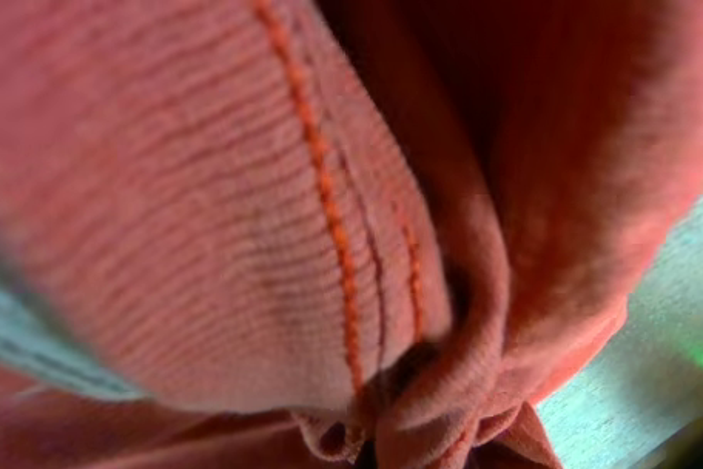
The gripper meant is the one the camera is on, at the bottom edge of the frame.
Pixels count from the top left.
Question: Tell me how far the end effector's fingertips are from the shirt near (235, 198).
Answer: 6.0 cm

